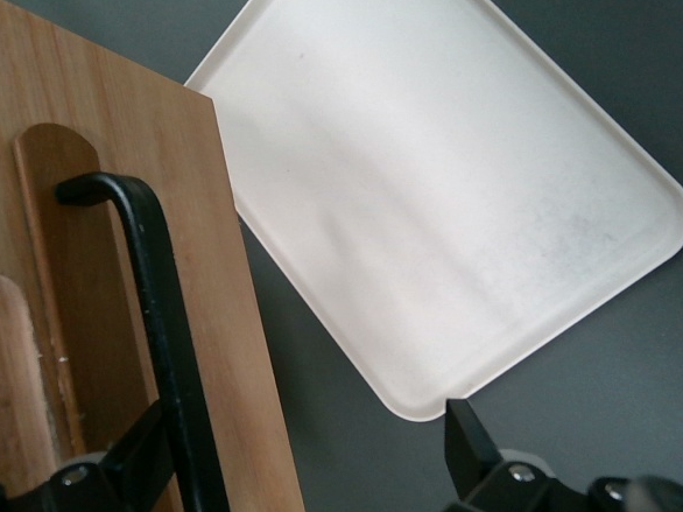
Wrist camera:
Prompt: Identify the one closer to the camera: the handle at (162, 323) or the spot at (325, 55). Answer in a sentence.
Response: Of the handle at (162, 323) and the spot at (325, 55), the one in front from the camera's view is the handle at (162, 323).

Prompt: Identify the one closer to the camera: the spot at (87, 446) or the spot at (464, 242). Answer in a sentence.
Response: Of the spot at (87, 446) and the spot at (464, 242), the one in front from the camera's view is the spot at (87, 446).

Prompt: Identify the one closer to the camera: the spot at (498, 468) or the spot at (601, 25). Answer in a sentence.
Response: Of the spot at (498, 468) and the spot at (601, 25), the one in front from the camera's view is the spot at (498, 468).

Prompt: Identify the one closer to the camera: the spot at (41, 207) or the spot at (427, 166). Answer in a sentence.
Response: Of the spot at (41, 207) and the spot at (427, 166), the one in front from the camera's view is the spot at (41, 207).

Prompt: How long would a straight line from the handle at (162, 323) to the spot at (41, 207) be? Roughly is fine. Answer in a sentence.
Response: distance from the handle at (162, 323) to the spot at (41, 207) is roughly 58 millimeters

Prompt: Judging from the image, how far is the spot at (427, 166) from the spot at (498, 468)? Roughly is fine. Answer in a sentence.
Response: Measured in 3D, the distance from the spot at (427, 166) to the spot at (498, 468) is 292 millimeters.

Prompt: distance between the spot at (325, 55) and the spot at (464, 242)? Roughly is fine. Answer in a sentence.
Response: The vector from the spot at (325, 55) to the spot at (464, 242) has a length of 199 millimeters.

